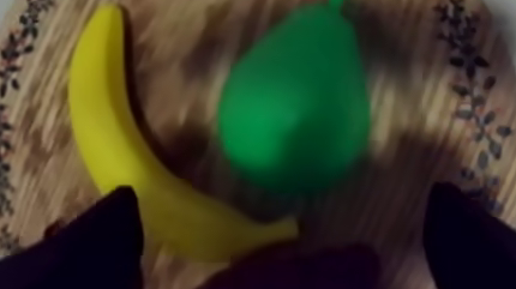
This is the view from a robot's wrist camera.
[request] How broad is the pear at pixel [294, 98] (cm)?
[reply] 6.0
[request] Where along the depth axis is the banana at pixel [199, 228], counting from the camera (cm)?
[reply] 19.3
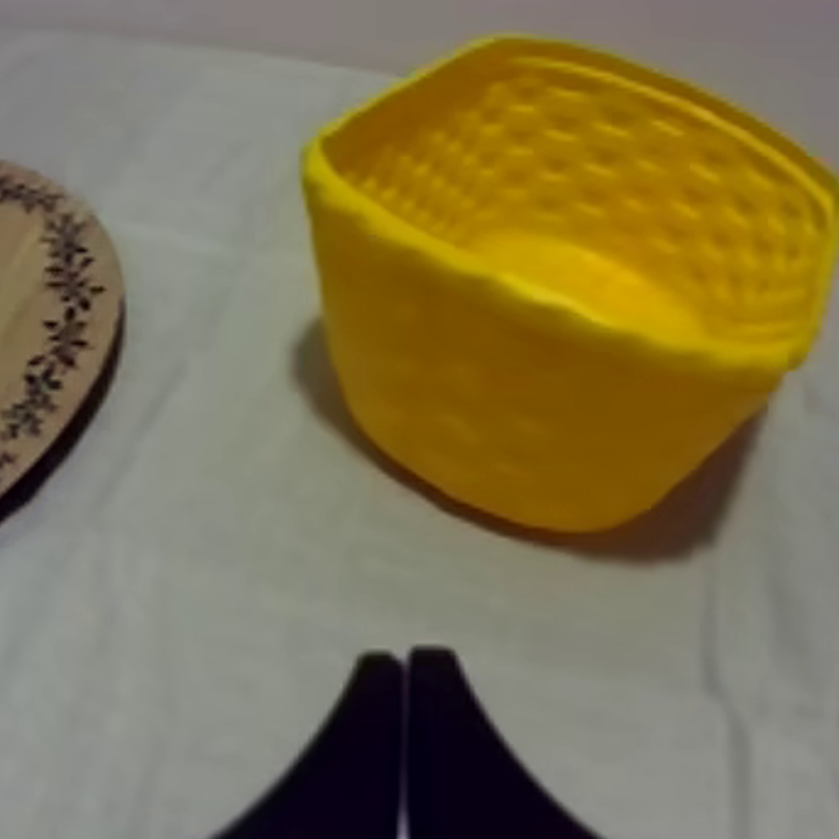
[request] How broad is the yellow basket (cm)?
[reply] 15.9
[request] Where along the depth axis is the round wooden board, counting from the camera (cm)?
[reply] 35.2
